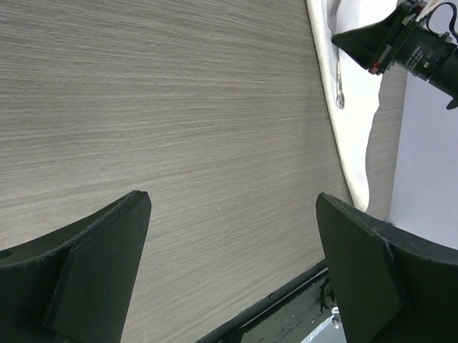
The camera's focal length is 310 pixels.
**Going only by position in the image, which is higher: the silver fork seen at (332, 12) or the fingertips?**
In the image, the silver fork seen at (332, 12) appears higher than the fingertips.

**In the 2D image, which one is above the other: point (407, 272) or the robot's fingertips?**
In the 2D image, the robot's fingertips are above point (407, 272).

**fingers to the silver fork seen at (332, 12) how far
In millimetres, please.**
449 millimetres away.

